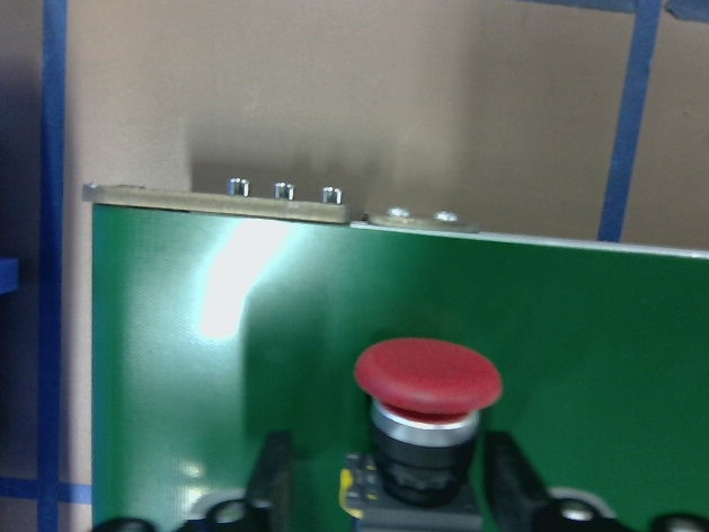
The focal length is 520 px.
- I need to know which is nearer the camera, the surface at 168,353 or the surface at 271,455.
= surface at 271,455
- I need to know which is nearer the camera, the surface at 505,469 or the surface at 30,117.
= surface at 505,469
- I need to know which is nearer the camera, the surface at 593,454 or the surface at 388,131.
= surface at 593,454
